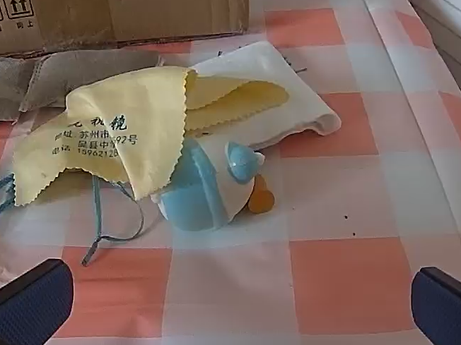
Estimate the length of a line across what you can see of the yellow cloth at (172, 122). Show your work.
True span ≈ 15.7 cm
Opposite edges: (14, 174), (280, 87)
Span in pixels = √((280 − 14)² + (174 − 87)²) = 280 px
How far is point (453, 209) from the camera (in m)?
0.261
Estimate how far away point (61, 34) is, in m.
0.361
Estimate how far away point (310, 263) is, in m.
0.238
